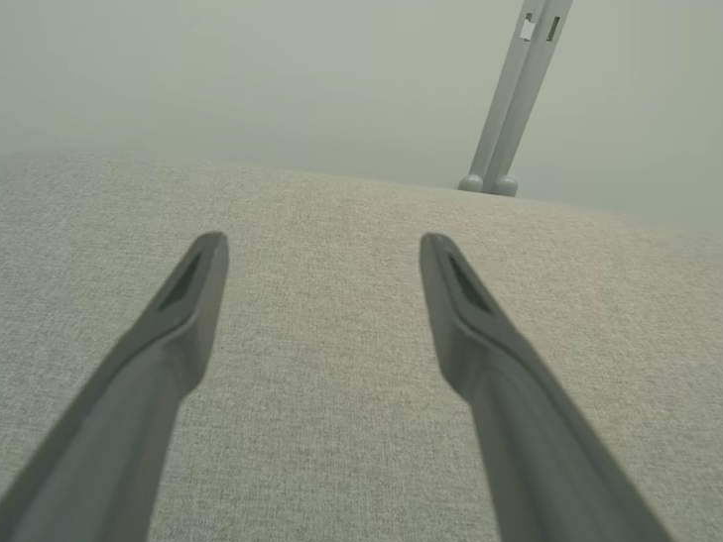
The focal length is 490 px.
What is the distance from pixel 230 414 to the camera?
0.728 feet

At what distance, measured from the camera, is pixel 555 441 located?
0.071m

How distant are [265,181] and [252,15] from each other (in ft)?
1.110

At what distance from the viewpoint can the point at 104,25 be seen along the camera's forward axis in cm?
58.7

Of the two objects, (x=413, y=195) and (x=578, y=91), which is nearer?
(x=413, y=195)

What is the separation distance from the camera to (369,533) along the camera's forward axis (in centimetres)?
19.8

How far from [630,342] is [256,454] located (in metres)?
0.233

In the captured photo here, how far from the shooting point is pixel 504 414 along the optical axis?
7.7cm

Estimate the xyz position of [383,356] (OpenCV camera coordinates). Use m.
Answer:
(0.012, 0.045, 0.268)

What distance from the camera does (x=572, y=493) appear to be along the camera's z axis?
0.066 metres

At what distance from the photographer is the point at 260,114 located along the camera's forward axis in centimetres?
69.2

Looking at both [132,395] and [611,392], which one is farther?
[611,392]

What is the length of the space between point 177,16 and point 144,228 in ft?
1.405

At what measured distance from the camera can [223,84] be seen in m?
0.659

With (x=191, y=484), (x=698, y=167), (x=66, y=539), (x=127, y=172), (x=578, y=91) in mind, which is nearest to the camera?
(x=66, y=539)

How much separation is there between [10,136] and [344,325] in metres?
0.689

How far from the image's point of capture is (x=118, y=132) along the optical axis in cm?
68.1

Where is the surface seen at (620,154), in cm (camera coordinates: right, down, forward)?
(41.8, -19.1, 80.5)

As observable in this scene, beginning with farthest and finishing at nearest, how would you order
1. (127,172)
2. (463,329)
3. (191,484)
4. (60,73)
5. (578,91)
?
(578,91) > (60,73) > (127,172) > (191,484) > (463,329)

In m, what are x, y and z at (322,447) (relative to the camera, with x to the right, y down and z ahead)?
(-0.017, 0.077, 0.220)

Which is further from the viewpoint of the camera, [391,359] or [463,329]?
[391,359]

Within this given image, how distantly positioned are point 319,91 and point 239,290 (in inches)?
18.97

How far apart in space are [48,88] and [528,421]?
0.781m
